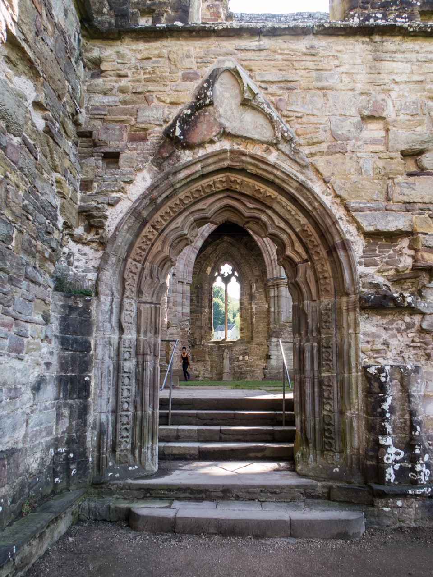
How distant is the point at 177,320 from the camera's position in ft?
44.9

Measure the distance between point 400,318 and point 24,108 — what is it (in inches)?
155

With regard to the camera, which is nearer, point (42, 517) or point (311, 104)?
point (42, 517)

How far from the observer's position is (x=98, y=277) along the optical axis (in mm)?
4594

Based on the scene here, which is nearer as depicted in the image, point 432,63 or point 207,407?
point 432,63

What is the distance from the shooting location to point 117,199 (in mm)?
4828

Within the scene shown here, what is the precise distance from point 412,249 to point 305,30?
280 centimetres

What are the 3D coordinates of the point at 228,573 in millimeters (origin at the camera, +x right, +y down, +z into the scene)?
(89, 2053, 3219)

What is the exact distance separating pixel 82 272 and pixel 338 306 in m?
2.72

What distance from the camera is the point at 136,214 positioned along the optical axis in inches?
188

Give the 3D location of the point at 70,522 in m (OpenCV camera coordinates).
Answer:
(-1.29, 2.07, 3.95)

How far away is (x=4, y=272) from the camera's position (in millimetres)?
3150

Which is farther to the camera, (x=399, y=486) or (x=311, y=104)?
(x=311, y=104)

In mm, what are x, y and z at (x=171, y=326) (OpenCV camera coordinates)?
(-1362, 1143, 13578)

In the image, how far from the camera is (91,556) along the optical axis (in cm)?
345

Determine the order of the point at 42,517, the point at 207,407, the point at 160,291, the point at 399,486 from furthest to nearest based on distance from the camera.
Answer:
the point at 207,407
the point at 160,291
the point at 399,486
the point at 42,517

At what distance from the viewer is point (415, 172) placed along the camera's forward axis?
16.0 ft

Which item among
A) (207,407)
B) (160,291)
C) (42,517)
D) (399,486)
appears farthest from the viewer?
(207,407)

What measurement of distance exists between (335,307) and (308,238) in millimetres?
818

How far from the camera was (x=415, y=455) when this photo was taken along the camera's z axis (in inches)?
167

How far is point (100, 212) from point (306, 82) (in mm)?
2759

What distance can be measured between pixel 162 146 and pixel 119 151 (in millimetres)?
475

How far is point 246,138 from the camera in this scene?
4.99m
